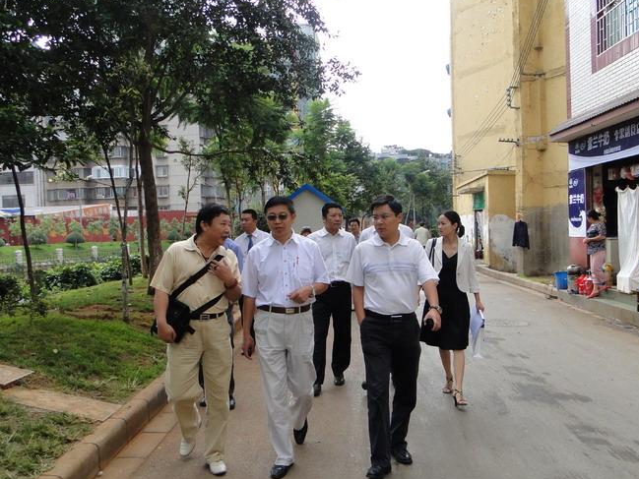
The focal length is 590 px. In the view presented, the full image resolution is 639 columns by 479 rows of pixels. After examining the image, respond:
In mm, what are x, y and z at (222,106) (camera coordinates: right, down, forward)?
(-1698, -2316, 10212)

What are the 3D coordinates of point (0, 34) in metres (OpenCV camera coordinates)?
(-3.28, -2.11, 6.01)

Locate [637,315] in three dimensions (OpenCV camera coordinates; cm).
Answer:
(537, 128, 998)

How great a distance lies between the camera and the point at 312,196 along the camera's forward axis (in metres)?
14.2

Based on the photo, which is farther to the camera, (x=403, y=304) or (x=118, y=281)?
(x=118, y=281)

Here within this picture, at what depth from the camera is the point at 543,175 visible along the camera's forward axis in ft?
62.3

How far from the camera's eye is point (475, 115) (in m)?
30.8

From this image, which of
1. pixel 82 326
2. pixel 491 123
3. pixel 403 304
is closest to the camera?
pixel 403 304

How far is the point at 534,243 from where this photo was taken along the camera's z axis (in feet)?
62.0

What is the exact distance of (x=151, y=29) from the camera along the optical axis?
26.6ft

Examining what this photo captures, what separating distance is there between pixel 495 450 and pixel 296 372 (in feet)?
5.29

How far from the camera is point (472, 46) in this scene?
30.6 metres

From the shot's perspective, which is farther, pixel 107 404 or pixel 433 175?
pixel 433 175

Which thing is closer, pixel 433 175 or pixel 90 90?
pixel 90 90

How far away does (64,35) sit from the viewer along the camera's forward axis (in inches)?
309

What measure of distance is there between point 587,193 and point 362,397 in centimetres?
983

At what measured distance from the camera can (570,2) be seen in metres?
14.4

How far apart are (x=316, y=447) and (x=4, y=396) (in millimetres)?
2687

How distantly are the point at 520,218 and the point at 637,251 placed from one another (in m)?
7.71

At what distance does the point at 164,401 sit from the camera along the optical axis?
5.89 meters

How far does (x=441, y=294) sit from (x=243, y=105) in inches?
233

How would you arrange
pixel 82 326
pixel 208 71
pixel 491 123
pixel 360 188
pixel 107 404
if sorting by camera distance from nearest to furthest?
pixel 107 404 < pixel 82 326 < pixel 208 71 < pixel 491 123 < pixel 360 188

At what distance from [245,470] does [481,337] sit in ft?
16.9
